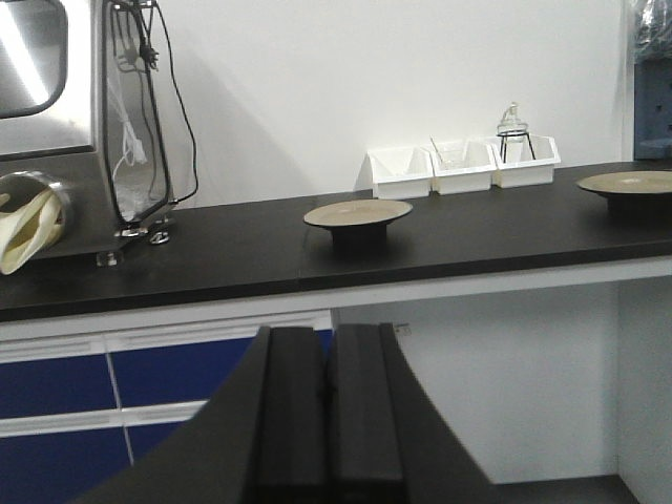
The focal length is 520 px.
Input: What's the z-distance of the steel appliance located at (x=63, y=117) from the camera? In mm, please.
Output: 977 millimetres from the camera.
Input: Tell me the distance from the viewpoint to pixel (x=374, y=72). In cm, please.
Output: About 148.0 centimetres from the camera.
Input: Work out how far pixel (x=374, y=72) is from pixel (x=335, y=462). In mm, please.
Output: That's roughly 1492 millimetres.
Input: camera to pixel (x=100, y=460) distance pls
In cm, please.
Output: It's 95.1 centimetres away.
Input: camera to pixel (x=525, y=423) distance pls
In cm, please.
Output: Somewhere near 131.4 centimetres.
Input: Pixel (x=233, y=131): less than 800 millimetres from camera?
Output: No
